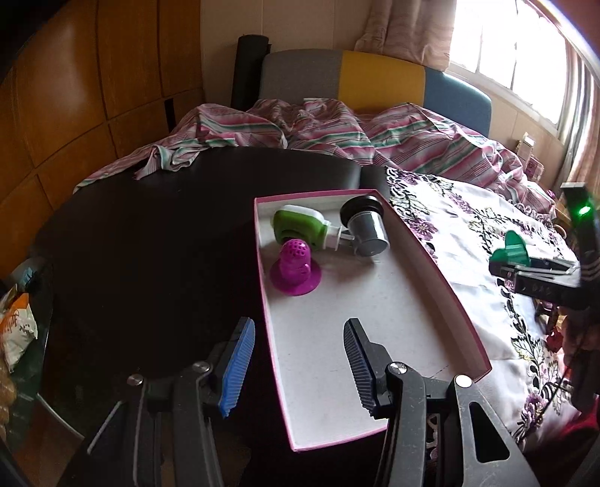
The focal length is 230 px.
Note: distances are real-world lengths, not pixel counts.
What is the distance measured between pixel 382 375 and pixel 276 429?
5.23 inches

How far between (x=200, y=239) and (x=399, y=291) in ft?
0.881

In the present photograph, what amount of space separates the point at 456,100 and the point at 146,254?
1.243 meters

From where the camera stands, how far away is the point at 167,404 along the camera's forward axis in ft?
0.201

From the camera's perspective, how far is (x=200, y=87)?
105.1 centimetres

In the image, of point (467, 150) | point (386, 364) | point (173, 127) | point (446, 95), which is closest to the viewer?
point (386, 364)

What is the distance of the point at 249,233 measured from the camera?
0.314 meters

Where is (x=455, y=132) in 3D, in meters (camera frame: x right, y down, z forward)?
(0.526, -0.434, 0.544)

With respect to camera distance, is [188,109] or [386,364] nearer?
[386,364]

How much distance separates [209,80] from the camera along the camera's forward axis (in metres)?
1.056

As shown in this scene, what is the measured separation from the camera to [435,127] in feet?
1.972

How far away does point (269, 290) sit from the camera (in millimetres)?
241

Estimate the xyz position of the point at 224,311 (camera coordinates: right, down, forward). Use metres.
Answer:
(-0.077, 0.052, 0.229)

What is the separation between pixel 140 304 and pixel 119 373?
0.090 meters

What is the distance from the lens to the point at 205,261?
277mm

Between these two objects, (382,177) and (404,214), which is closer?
(404,214)

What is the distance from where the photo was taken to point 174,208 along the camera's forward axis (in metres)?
0.361

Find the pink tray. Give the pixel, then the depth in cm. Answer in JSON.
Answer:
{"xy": [443, 285], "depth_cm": 21.7}
